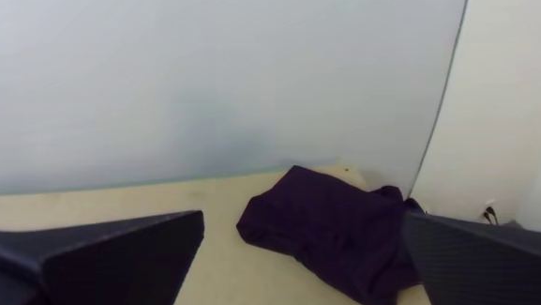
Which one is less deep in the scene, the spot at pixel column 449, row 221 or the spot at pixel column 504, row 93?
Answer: the spot at pixel column 449, row 221
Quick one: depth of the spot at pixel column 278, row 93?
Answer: 59.3 cm
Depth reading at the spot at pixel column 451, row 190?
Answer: 96.0 cm
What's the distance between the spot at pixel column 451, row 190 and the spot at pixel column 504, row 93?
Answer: 37.4 cm
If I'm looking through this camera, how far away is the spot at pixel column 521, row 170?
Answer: 107.6 cm
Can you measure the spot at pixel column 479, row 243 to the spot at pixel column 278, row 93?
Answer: 54.9 cm
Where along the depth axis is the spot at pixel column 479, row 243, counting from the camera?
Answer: 6.1 cm
